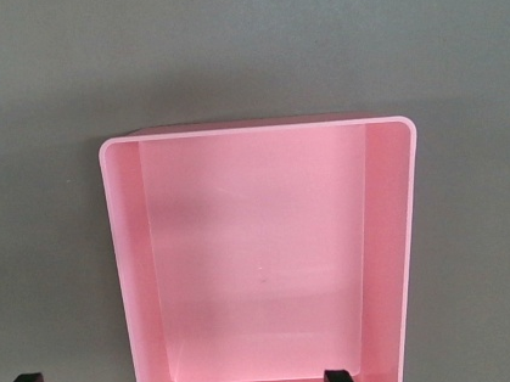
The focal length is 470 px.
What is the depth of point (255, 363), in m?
0.54
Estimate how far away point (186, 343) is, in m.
0.53
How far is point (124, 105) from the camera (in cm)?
44.4
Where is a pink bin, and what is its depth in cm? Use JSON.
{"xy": [263, 230], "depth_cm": 48.3}
